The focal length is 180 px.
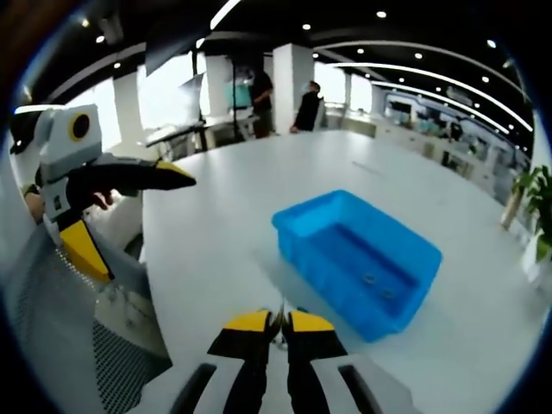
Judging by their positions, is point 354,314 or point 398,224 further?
point 398,224

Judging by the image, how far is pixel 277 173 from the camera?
1.436ft

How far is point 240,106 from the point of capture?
1619 millimetres

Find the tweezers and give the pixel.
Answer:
[280,335]

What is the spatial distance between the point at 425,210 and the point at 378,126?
2.44 meters

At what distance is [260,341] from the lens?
2.61 inches

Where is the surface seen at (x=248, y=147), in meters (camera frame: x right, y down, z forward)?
(-0.114, -0.290, 0.670)

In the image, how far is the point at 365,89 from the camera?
13.797 ft

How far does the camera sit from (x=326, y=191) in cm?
36.0

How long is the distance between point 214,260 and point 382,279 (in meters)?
0.21

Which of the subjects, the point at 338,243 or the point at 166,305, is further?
the point at 338,243

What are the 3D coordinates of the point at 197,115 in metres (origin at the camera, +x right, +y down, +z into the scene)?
(-0.342, -0.454, 0.634)

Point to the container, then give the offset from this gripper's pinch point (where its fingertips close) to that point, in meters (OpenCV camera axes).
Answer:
(358, 260), offset (0.097, -0.013, 0.085)

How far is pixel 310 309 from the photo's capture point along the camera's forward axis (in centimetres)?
16.6

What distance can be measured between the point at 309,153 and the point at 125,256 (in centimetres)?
57.2

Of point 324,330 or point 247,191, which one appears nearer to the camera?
point 324,330

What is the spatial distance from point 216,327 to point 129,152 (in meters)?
4.29

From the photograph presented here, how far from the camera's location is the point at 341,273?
0.14 meters

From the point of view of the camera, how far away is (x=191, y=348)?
12.7 cm
